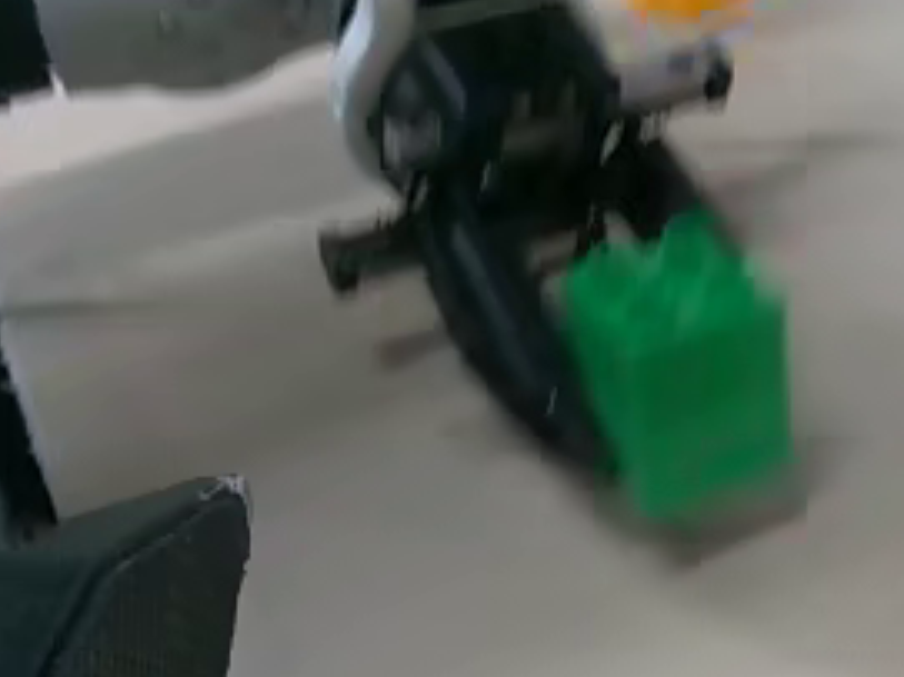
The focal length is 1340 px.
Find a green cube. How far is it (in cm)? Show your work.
Position in the image: (672, 325)
Opposite edges: (648, 244), (737, 495)
Apparent span = √((737 − 648)² + (495 − 244)²) = 266 px
Actual span ≈ 4.9 cm
Depth = focal length × actual span ÷ apparent span = 1340 × 4.9 ÷ 266 = 24.7 cm
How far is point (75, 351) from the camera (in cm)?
33.1
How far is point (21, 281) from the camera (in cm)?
35.8
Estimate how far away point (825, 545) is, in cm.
25.0
